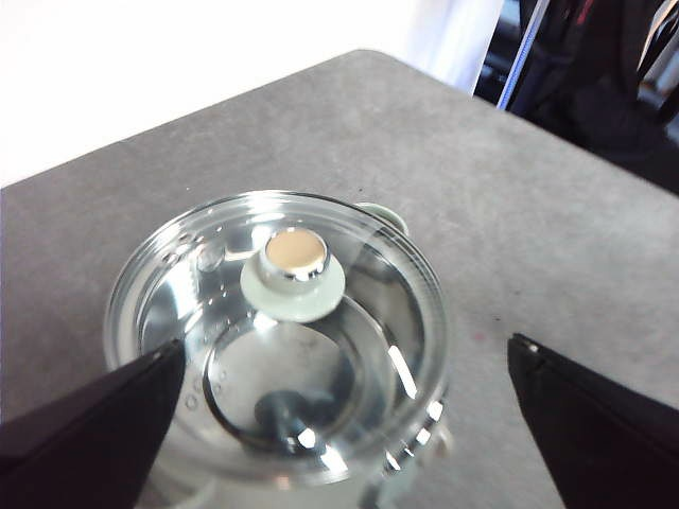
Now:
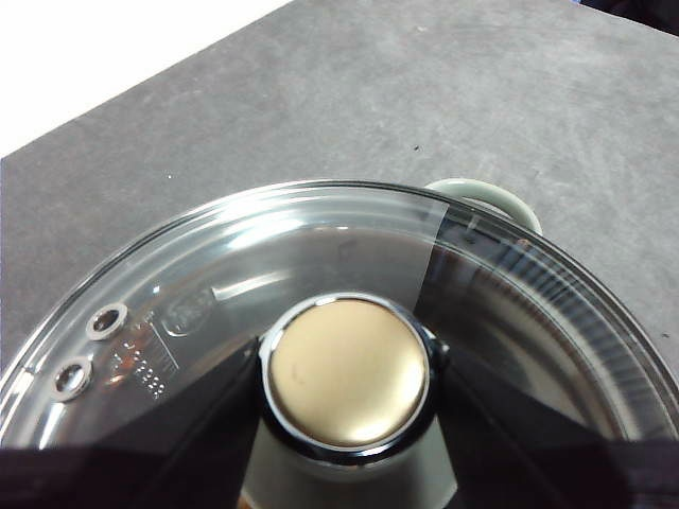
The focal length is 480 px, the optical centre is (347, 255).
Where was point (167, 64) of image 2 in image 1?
[189, 111]
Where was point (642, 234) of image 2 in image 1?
[497, 260]
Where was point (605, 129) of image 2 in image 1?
[488, 193]
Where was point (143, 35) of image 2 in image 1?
[177, 90]
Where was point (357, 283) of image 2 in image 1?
hidden
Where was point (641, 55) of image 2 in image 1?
[526, 146]
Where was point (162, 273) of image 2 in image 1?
[208, 224]
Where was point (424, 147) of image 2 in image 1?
[366, 190]
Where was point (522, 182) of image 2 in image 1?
[427, 220]
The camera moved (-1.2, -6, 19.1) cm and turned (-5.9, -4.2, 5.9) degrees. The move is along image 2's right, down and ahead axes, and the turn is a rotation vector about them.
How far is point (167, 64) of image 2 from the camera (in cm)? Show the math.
Match in image 1: (189, 111)
Lens distortion: small
With the camera's turn undone = (189, 111) rotated by (5.9, 4.2, -5.9) degrees = (206, 75)
Shift in x = 206 - 167 = 39 px
Pixels from centre = 206 - 347 = -141 px
Depth = (focal length · move right - pixels from centre · move ahead) / shift = (480 · (-1.2) - (-141) · 19.1) / 39 = (-576 - (-2693.1)) / 39 = 2117.1 / 39 = 54.3 cm
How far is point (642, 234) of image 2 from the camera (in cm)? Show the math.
Match in image 1: (497, 260)
Lens distortion: small
With the camera's turn undone = (497, 260) rotated by (5.9, 4.2, -5.9) degrees = (535, 192)
Shift in x = 535 - 642 = -107 px
Pixels from centre = 535 - 347 = 188 px
Depth = (focal length · move right - pixels from centre · move ahead) / shift = (480 · (-1.2) - 188 · 19.1) / (-107) = (-576 - 3590.8) / (-107) = -4166.8 / (-107) = 38.9 cm
